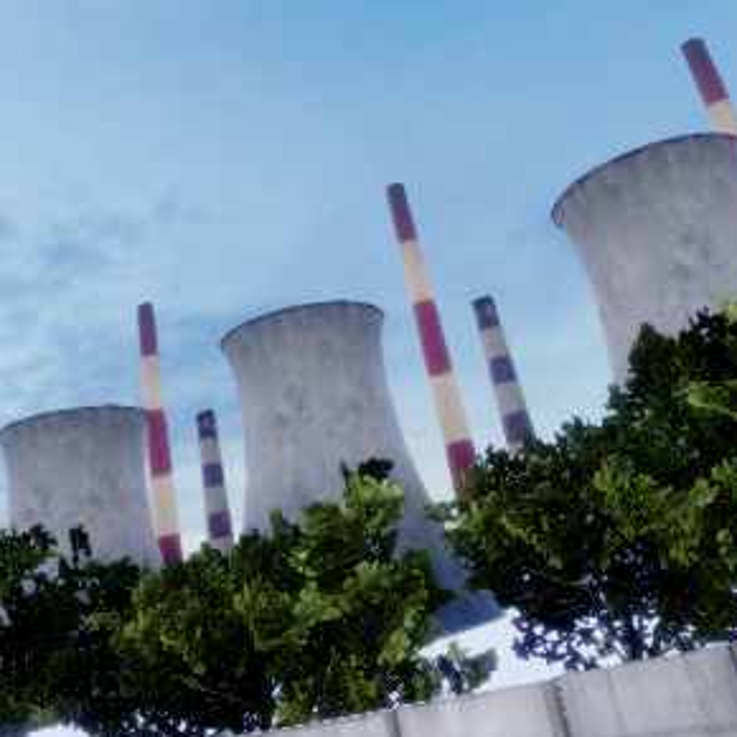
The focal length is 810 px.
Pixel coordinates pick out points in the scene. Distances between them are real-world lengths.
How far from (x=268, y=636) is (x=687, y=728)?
9.59 m

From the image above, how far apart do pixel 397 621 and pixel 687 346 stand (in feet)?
28.2

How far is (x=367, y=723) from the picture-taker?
14413mm

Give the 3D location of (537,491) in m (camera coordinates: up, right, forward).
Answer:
(-2.08, 3.13, 15.28)

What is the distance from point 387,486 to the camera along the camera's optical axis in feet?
57.6

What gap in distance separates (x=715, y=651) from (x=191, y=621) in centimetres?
1107

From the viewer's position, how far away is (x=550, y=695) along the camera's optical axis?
12.8 m

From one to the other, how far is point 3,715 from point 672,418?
2080cm

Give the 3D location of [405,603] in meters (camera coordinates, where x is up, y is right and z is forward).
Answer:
(-4.13, 0.75, 16.00)

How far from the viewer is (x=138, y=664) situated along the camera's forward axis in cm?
1935

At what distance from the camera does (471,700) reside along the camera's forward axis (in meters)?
13.5

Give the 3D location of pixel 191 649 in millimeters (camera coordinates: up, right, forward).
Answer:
(-6118, -3934, 20237)

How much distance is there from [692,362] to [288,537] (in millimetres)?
10194

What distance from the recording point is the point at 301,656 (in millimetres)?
15844

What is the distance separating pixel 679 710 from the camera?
39.6 feet

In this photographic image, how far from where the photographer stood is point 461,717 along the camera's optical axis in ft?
44.7

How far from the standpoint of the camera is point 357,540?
17.0 m
